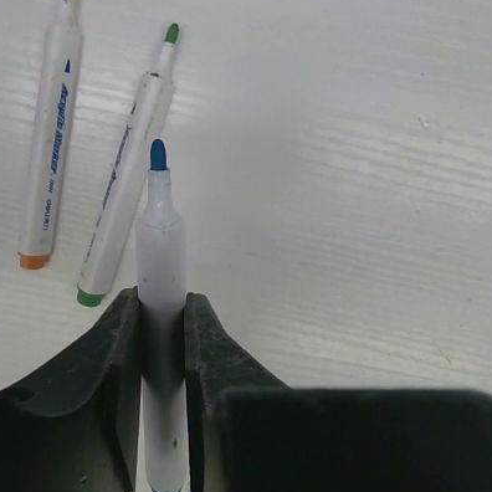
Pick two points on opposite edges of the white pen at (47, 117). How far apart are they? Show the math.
Physical size ≈ 1.3 cm
Endpoints: (35, 116), (71, 121)
Size in pixels = √((71 − 35)² + (121 − 116)²) = 36 px
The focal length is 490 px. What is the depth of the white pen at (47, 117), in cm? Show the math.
Distance from the camera = focal length × physical size ÷ size in pixels = 490 × 1.3 ÷ 36 = 17.7 cm
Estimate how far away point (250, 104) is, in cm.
18.4
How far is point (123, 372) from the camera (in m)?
0.091
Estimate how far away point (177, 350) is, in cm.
13.2
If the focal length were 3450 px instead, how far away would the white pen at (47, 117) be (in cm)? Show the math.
Distance from the camera = focal length × physical size ÷ size in pixels = 3450 × 1.3 ÷ 36 = 124.6 cm
